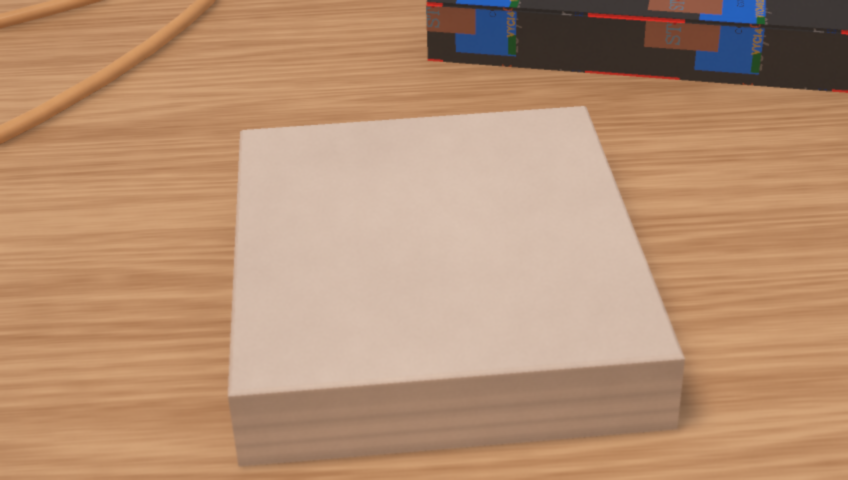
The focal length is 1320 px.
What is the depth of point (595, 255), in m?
0.31
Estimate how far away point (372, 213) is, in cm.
32.5
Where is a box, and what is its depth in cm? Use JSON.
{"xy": [440, 290], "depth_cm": 29.9}
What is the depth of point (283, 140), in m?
0.35
